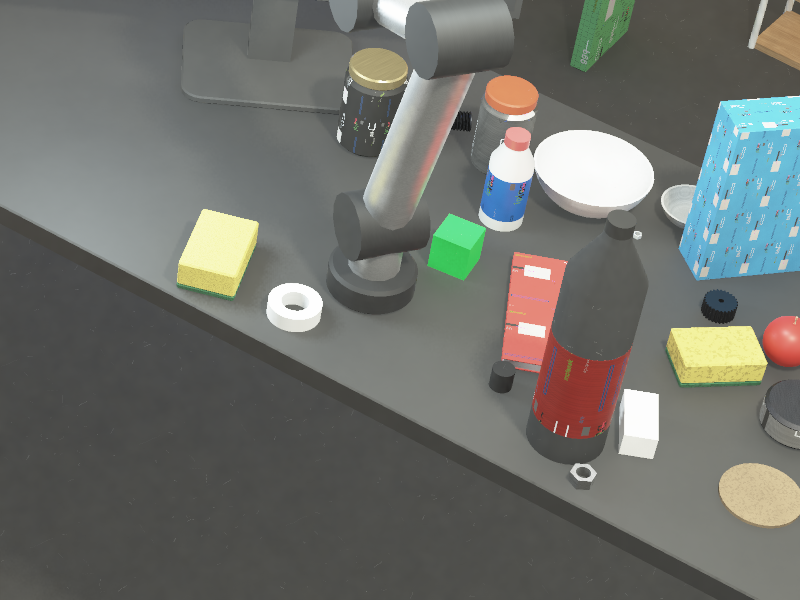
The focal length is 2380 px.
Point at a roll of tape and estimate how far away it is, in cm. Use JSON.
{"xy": [292, 317], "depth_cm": 266.1}
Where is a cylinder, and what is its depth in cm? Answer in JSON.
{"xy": [502, 376], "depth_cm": 262.7}
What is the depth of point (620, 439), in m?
2.600
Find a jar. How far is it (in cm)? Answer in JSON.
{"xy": [502, 115], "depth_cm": 287.0}
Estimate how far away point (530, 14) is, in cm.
459.2
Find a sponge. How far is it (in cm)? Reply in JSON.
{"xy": [217, 255], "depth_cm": 269.4}
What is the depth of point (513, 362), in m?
2.674
